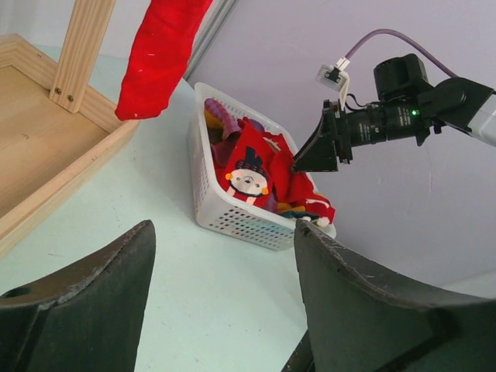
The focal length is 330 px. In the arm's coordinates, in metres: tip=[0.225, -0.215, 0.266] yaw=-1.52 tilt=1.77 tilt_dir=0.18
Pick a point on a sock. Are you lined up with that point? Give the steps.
Sock: at (161, 49)
Where the gripper would land if lowered straight down: below the picture
Offset right in the picture ~ -0.061 m
Offset up in the picture ~ 0.212 m
Picture right, in the arm's axes = (cos(yaw), sin(yaw)) = (cos(-1.52), sin(-1.52)) = (0.051, -0.999)
Picture up, in the arm's axes = (-sin(yaw), cos(yaw)) = (0.999, 0.051)
Move = offset right * picture right + offset up * picture up = -0.061 * (0.051, -0.999) + 0.212 * (0.999, 0.051) = (0.209, 0.072) m
Goal = tip + move = (0.225, -0.215) + (0.209, 0.072) = (0.434, -0.143) m
Length of the move = sqrt(0.209**2 + 0.072**2) = 0.221 m
Lined up (within 0.02 m)? 0.221 >= 0.02, so no
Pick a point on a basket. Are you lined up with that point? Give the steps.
Basket: at (227, 216)
Where the gripper would land if lowered straight down: below the picture
Offset right in the picture ~ 0.132 m
Offset up in the picture ~ 0.273 m
Picture right, in the arm's axes = (cos(yaw), sin(yaw)) = (cos(-1.52), sin(-1.52)) = (0.051, -0.999)
Picture up, in the arm's axes = (-sin(yaw), cos(yaw)) = (0.999, 0.051)
Move = offset right * picture right + offset up * picture up = 0.132 * (0.051, -0.999) + 0.273 * (0.999, 0.051) = (0.279, -0.118) m
Goal = tip + move = (0.225, -0.215) + (0.279, -0.118) = (0.504, -0.333) m
Length of the move = sqrt(0.279**2 + (-0.118)**2) = 0.303 m
Lined up (within 0.02 m)? 0.303 >= 0.02, so no
